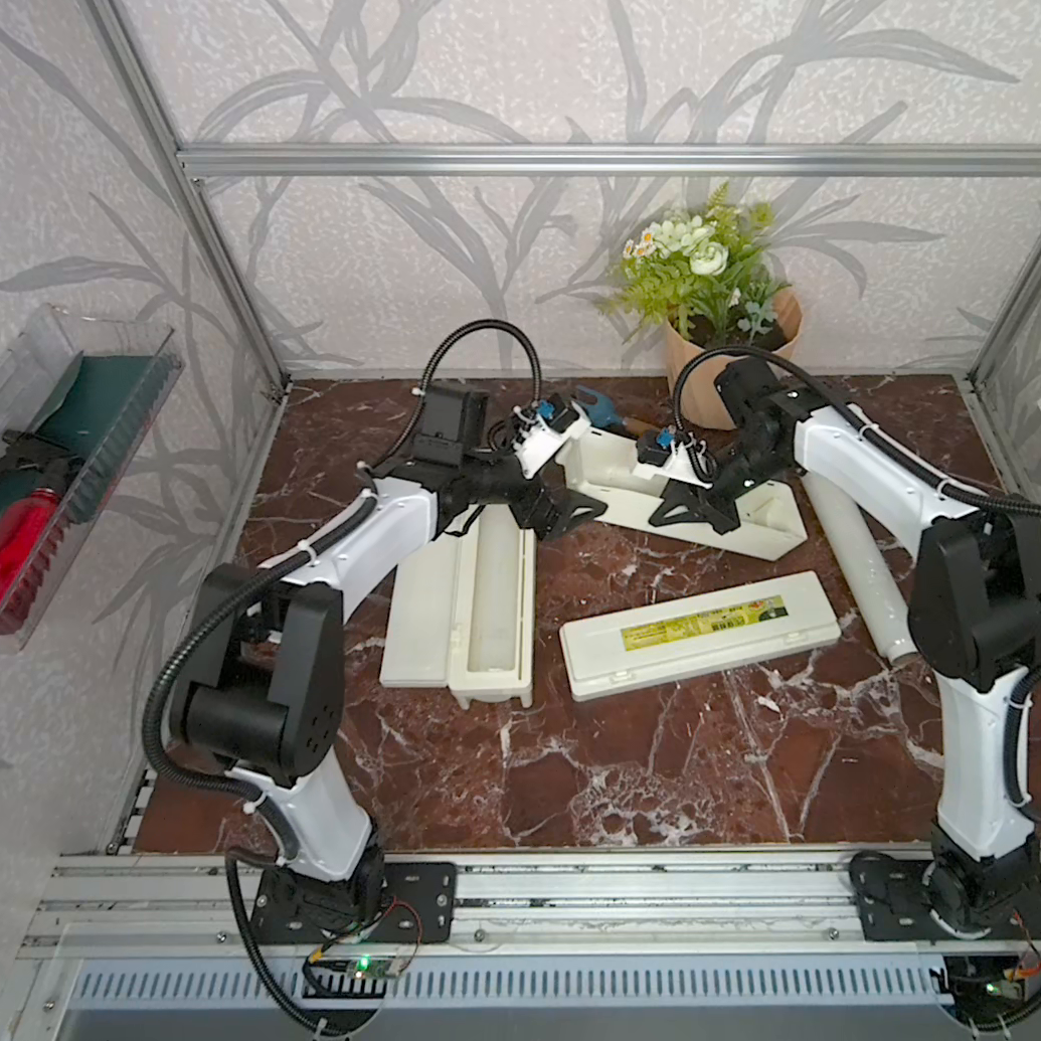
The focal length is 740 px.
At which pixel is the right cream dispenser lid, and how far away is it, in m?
(731, 627), 0.914 m
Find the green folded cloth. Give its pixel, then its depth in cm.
(130, 387), 71.4 cm
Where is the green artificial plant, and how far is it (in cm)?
(714, 270), 93.8 cm
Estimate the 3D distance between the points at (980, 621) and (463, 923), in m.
0.579
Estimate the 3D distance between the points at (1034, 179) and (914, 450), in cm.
40.7
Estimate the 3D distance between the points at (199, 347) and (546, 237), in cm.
52.0
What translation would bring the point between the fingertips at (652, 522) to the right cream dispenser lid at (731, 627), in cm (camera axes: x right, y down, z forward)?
9.9, 13.1, 1.5
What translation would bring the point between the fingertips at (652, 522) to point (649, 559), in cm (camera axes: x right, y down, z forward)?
0.4, 6.4, 11.4
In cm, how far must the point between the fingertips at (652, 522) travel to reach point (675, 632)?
14.0
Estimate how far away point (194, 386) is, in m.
1.046
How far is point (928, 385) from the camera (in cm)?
121.9
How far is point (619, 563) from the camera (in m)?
1.010
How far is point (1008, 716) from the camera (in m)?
0.589
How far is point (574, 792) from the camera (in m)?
0.825
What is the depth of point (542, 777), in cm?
83.7
